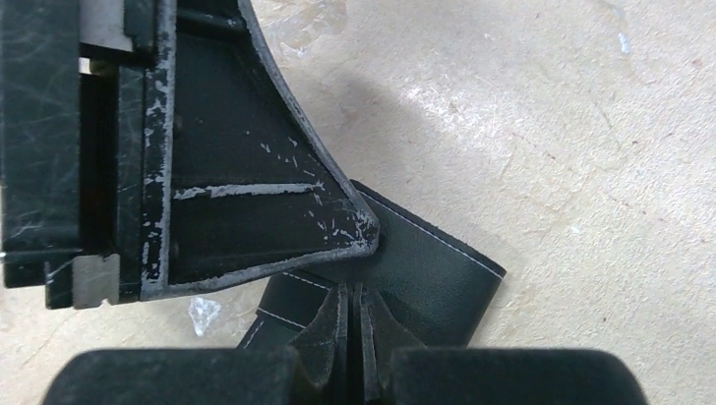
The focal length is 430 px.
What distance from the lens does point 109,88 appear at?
0.271 feet

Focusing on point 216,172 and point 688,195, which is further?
point 688,195

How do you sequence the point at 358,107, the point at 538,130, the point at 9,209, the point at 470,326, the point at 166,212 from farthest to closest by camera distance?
the point at 358,107
the point at 538,130
the point at 470,326
the point at 166,212
the point at 9,209

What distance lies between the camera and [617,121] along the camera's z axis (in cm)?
16.7

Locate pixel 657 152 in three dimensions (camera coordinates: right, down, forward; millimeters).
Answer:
(114, -19, 160)

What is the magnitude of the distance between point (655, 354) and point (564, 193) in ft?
0.212

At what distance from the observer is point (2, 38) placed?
0.064 meters

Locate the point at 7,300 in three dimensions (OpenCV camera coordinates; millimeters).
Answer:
(-191, 53, 231)

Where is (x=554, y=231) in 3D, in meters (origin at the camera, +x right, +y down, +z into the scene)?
(0.076, 0.011, 0.164)

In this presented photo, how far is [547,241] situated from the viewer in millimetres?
164

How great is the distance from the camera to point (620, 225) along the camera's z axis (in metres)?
0.159

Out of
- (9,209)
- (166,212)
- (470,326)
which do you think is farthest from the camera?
(470,326)

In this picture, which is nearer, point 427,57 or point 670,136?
point 670,136

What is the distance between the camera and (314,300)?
0.165 metres

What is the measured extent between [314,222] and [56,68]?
79mm

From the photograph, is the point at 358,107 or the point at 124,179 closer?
the point at 124,179

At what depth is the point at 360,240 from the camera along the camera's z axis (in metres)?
0.148

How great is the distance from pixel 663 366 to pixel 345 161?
0.470 feet

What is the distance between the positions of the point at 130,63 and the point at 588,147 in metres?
0.160

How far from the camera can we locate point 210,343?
7.62 inches

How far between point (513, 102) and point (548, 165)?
0.031 meters

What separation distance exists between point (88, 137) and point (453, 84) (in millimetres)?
146

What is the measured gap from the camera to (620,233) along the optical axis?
0.158 metres
